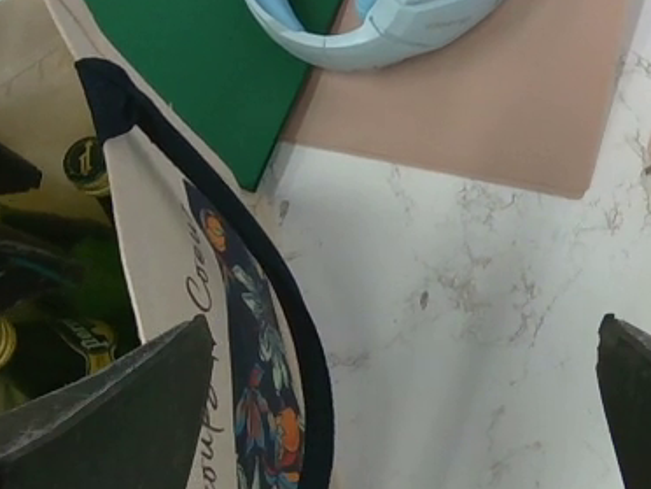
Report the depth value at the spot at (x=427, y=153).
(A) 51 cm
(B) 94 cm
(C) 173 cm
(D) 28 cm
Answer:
A
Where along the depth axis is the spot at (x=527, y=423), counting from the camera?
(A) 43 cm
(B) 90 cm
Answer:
A
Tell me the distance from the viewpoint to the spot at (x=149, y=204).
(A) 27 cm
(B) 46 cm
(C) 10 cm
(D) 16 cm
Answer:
A
